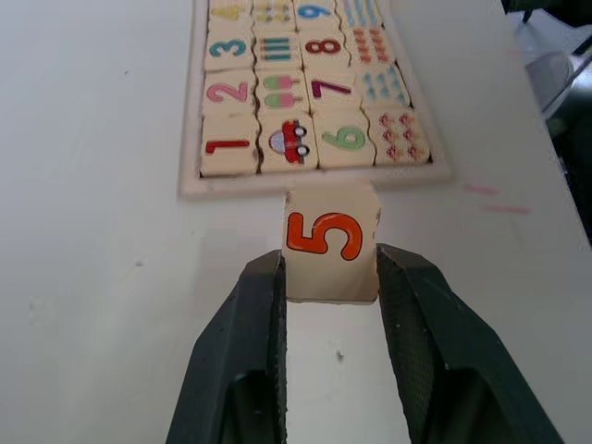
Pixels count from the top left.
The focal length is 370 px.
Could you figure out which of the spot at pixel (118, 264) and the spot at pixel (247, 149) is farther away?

the spot at pixel (247, 149)

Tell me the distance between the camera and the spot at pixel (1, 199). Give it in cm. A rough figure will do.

16 centimetres

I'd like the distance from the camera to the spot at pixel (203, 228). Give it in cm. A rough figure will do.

16 centimetres

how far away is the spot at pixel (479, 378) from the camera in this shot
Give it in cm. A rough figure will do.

6 centimetres

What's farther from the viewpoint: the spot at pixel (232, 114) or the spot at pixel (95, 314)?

the spot at pixel (232, 114)

